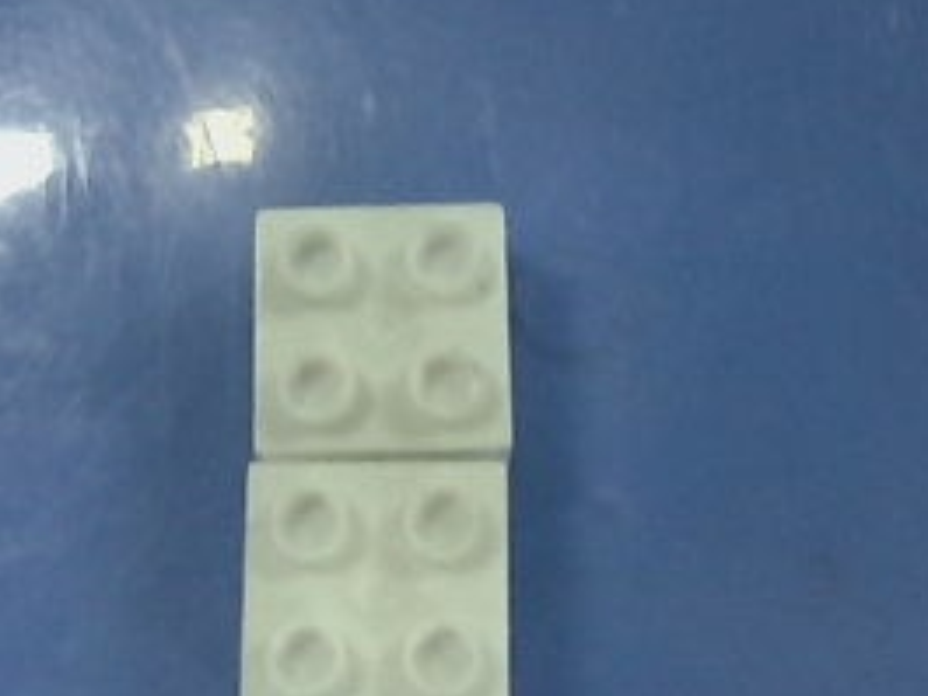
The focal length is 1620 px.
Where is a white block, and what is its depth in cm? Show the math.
Location: (372, 557)
Opposite edges: (246, 596), (506, 596)
Size in pixels = 506 − 246 = 260 px
Real size ≈ 3.1 cm
Depth = focal length × real size ÷ size in pixels = 1620 × 3.1 ÷ 260 = 19.3 cm
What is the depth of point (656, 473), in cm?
21.9
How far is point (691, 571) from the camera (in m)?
0.22
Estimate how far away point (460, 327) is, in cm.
20.3
